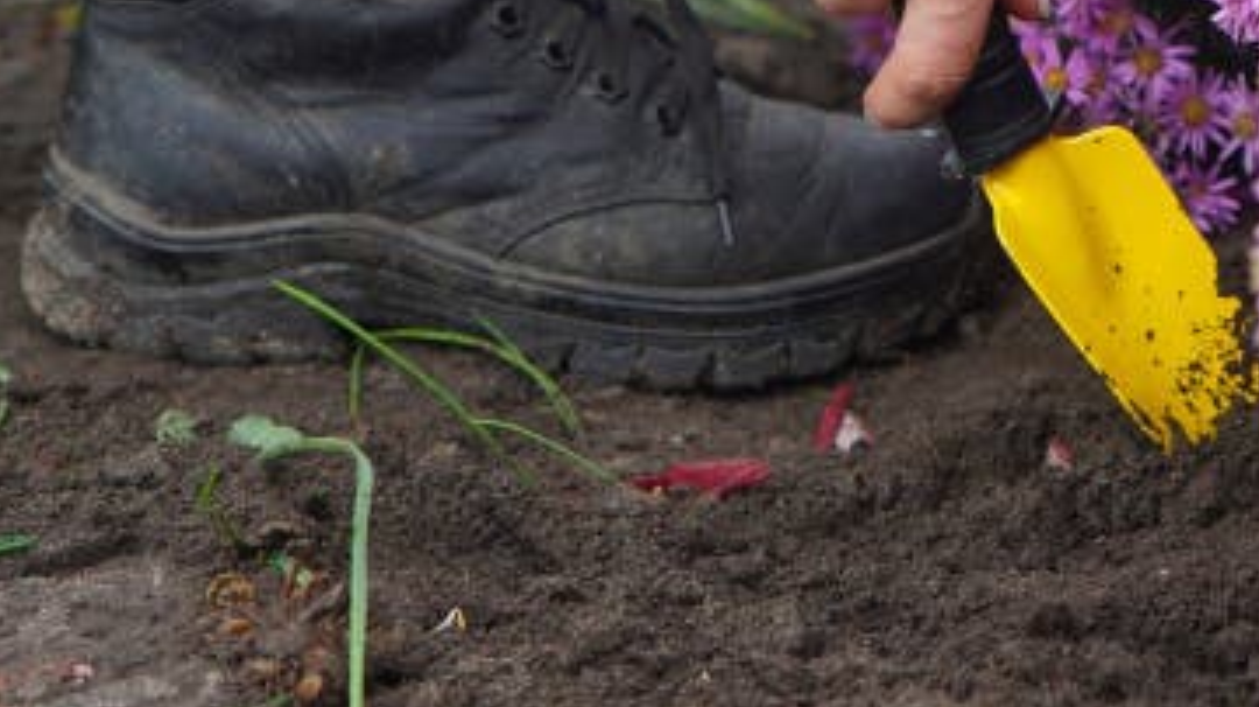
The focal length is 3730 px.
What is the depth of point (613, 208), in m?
1.152
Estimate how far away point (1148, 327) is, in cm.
105.9
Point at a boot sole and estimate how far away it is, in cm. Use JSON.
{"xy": [470, 288], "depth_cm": 115.2}
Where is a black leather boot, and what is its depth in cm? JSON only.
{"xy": [449, 117], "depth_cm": 115.4}
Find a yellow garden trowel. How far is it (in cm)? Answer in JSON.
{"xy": [1103, 250], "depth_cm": 106.5}
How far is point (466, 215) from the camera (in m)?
1.154
